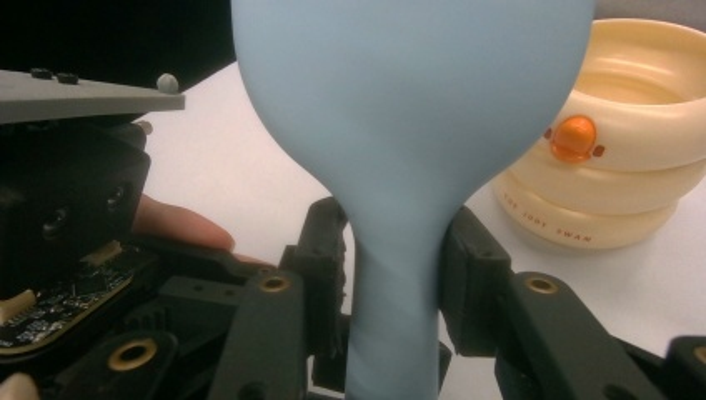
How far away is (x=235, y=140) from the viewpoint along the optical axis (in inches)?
13.60

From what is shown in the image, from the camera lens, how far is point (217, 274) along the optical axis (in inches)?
4.99

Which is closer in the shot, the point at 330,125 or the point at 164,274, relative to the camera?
the point at 330,125

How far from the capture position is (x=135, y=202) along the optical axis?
0.386ft

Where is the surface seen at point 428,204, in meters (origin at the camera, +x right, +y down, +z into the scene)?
(0.017, 0.001, 0.080)

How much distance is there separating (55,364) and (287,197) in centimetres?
20.8

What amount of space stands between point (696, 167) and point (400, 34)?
0.609ft

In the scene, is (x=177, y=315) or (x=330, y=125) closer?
(x=330, y=125)

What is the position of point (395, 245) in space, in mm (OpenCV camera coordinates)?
(10, 10, 82)

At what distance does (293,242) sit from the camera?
0.841ft

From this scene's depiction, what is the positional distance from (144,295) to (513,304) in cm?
10.5

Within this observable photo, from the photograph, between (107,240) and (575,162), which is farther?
(575,162)

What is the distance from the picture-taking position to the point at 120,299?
0.332 feet

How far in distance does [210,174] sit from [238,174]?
0.090ft

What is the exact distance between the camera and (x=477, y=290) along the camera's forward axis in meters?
0.072

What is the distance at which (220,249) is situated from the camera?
136 millimetres

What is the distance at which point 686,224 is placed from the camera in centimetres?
22.1

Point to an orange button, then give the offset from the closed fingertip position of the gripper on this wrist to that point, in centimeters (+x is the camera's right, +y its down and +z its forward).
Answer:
[575,140], offset (9.0, -3.3, 4.8)
